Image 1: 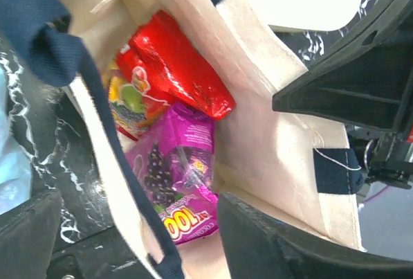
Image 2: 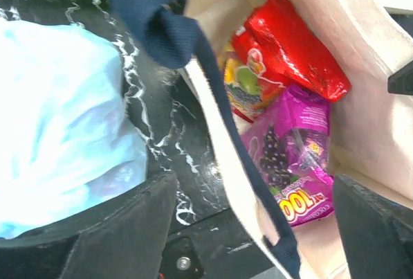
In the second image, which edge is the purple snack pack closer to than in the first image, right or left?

right

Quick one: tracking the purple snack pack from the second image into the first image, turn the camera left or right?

left

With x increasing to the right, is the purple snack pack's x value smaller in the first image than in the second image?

yes

